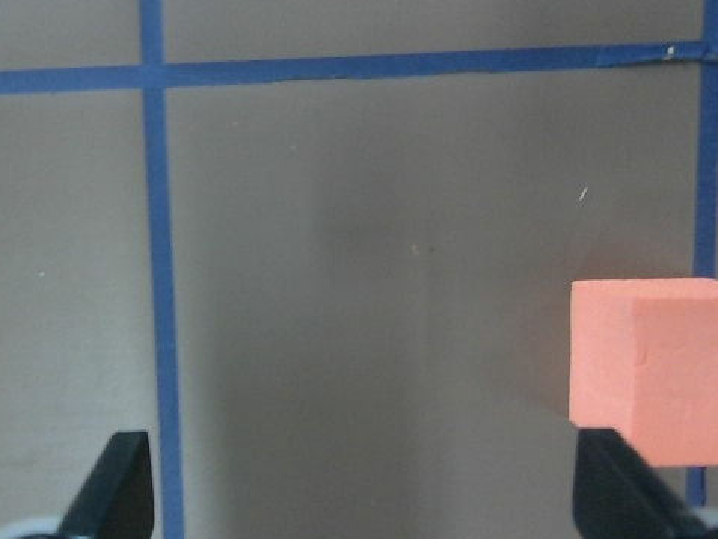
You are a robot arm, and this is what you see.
(1) How far from the camera would you say the orange block is?
Solution: Roughly 258 millimeters.
(2) To get my fingers lined up with the orange block, which way and how far do I move sideways?
Solution: I'd say 120 millimeters to the right.
